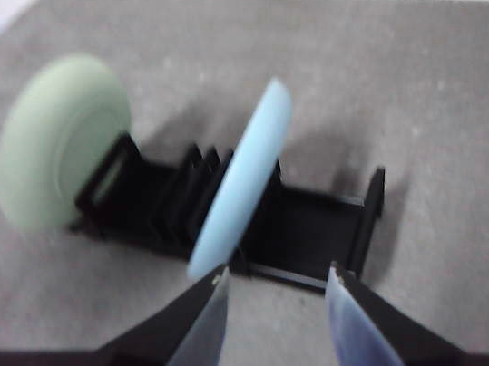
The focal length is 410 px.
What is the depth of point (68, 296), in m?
0.461
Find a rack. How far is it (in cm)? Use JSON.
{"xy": [298, 228], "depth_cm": 45.2}
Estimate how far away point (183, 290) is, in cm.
44.2
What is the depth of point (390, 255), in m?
0.421
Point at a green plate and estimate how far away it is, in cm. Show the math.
Pixel: (60, 151)
Edges: (10, 222), (103, 62)
Size in the image = √((103 − 10)² + (222 − 62)²) = 185 px
True size ≈ 18.2 cm
Depth = focal length × true size ÷ size in the image = 410 × 18.2 ÷ 185 = 40.3 cm
